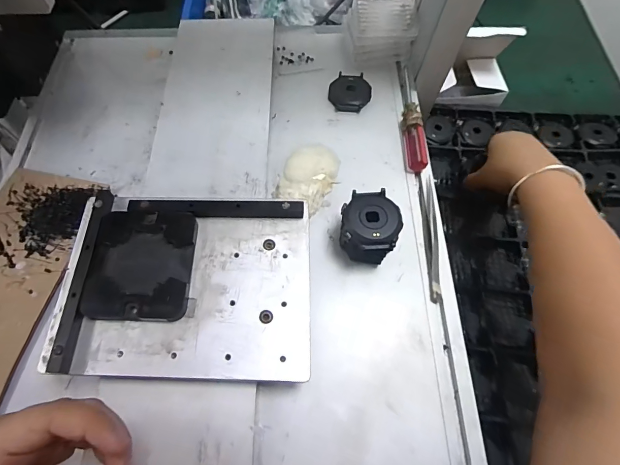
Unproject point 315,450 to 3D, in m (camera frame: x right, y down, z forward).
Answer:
(0.003, 0.164, 0.270)

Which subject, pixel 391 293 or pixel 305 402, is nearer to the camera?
pixel 305 402

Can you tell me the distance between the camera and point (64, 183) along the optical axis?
349 mm

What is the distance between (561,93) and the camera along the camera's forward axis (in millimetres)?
588

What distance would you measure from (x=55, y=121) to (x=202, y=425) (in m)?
0.374

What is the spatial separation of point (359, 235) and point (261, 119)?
171mm

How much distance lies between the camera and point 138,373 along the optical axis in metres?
0.249

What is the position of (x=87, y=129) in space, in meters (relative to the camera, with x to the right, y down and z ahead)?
(-0.258, -0.119, 0.387)

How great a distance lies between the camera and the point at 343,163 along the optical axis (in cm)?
38.0

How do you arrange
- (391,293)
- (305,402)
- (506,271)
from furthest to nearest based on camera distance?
(506,271) > (391,293) > (305,402)

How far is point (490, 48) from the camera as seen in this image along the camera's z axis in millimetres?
565

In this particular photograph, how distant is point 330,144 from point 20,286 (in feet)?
1.097

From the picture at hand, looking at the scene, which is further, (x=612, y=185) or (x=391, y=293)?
(x=612, y=185)

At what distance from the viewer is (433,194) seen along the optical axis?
36.8 cm

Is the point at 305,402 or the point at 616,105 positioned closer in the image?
the point at 305,402

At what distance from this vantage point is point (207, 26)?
434 millimetres

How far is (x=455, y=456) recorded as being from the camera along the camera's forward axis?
0.904ft

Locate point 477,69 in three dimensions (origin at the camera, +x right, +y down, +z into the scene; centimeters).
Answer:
(25.7, -25.4, 58.4)

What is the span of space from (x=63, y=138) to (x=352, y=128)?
12.85 inches

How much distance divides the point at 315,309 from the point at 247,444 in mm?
114

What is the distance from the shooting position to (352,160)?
38.4cm

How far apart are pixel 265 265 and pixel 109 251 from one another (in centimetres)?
12.9

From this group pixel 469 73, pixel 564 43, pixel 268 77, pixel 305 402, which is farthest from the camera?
pixel 564 43
